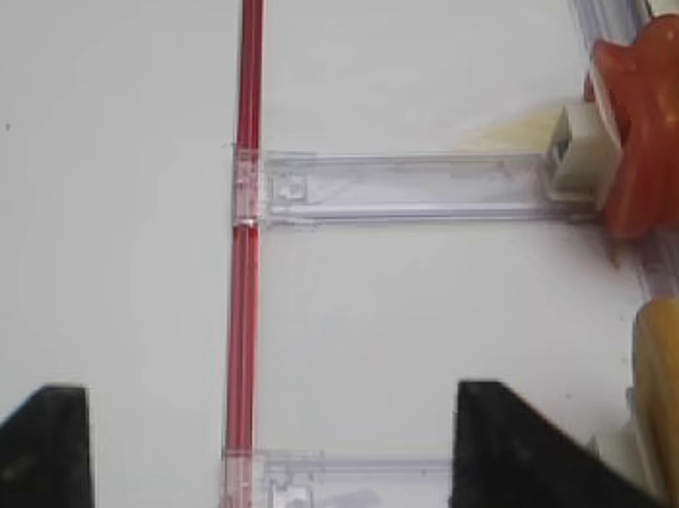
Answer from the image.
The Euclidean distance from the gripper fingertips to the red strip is 27 centimetres.
